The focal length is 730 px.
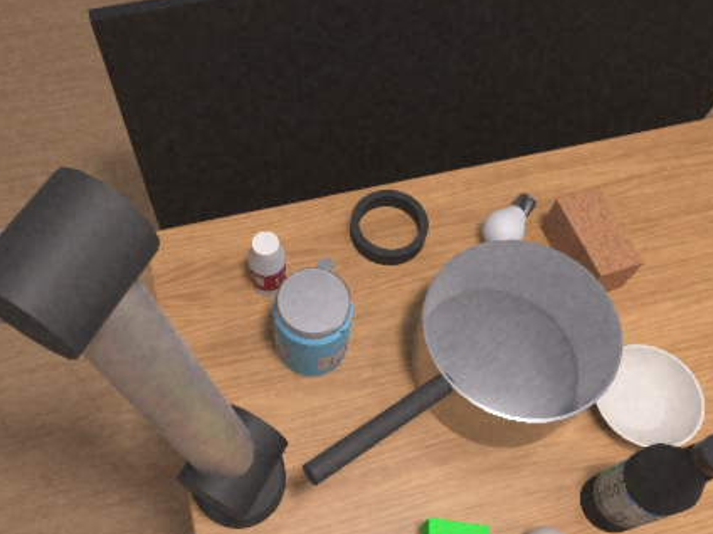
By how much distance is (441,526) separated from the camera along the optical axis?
0.718 metres

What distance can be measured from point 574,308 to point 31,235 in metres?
0.625

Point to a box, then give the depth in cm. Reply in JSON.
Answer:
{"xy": [592, 237], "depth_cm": 86.6}

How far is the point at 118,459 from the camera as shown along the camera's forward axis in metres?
1.484

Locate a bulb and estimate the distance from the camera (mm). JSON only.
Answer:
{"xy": [508, 220], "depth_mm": 888}

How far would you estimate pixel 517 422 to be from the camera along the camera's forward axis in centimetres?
71.3

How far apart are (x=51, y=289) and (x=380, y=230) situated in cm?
59.4

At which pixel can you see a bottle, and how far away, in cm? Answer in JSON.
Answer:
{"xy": [266, 264], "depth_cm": 80.9}

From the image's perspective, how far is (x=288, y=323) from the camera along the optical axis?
2.384ft

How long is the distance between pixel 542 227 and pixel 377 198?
0.688ft

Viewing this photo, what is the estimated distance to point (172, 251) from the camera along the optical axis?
89.3cm

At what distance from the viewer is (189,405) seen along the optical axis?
52.9cm

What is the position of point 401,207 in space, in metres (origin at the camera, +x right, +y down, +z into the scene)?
(0.056, -0.076, 0.939)

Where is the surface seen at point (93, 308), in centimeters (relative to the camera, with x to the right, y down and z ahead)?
(-14.4, 2.3, 38.8)

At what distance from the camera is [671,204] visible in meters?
0.976

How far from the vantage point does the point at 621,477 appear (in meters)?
0.694

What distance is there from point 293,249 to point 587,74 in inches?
27.30
